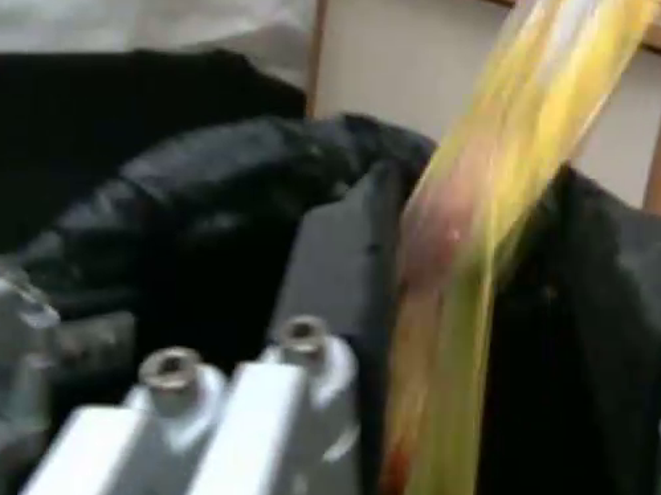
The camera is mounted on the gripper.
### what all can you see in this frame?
White and grey gripper parts with two bolts, a blurry yellow and reddish shiny item, crinkled black plastic, and a pale panel with brown edges behind.

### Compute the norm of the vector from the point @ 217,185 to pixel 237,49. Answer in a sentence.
They're about 58.7 cm apart.

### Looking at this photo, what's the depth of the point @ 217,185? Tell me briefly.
Roughly 19.0 cm from the viewpoint.

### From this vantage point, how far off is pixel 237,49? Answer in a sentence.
Pixel 237,49 sits about 75.2 cm away.

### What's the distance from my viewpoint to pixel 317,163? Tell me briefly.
Somewhere near 20.3 cm.

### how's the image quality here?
It's soft and low-res, with heavy motion blur on the right side.

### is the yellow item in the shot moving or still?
moving, by its blur

